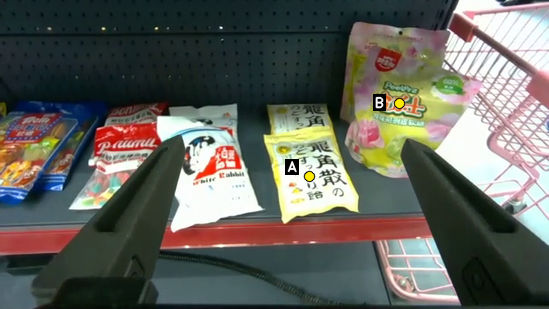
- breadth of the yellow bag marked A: 11.3 centimetres.
